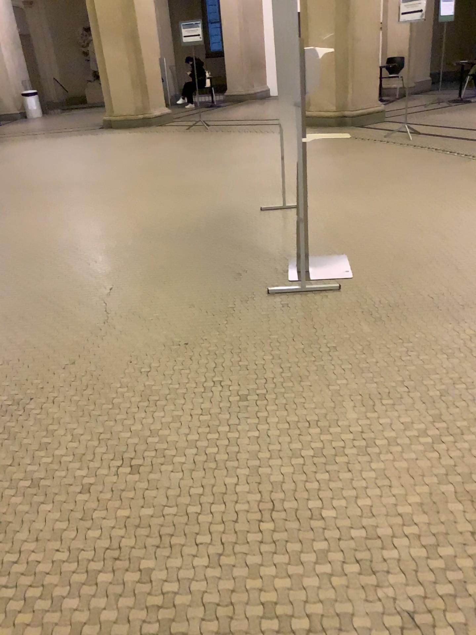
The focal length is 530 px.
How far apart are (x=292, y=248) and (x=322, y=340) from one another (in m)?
1.31

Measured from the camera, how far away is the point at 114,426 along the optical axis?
213cm

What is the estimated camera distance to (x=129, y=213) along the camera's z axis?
195 inches

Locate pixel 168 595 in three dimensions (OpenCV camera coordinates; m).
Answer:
(-0.19, 0.79, 1.45)

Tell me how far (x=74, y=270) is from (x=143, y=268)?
53 centimetres

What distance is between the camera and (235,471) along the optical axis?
6.11ft

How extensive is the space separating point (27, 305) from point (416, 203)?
10.5ft

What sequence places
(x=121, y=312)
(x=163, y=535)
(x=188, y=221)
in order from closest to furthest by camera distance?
(x=163, y=535) → (x=121, y=312) → (x=188, y=221)

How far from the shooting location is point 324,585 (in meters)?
1.44

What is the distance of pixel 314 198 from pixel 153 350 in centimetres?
279

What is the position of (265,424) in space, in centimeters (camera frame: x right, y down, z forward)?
(11, 45, 207)

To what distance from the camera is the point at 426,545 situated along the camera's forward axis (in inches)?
60.1

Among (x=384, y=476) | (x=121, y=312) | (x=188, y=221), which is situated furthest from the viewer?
(x=188, y=221)

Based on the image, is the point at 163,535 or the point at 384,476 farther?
the point at 384,476

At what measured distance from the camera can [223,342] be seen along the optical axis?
106 inches

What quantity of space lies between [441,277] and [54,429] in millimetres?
2296

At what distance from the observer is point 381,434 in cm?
197

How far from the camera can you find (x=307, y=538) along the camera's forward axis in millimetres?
1581

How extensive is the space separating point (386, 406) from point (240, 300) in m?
1.24

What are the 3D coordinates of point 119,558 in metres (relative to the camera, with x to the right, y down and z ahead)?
(-0.35, 0.74, 1.58)

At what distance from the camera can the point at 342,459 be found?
73.6 inches

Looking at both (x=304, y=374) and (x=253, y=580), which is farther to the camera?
(x=304, y=374)

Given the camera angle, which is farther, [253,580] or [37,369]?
[37,369]
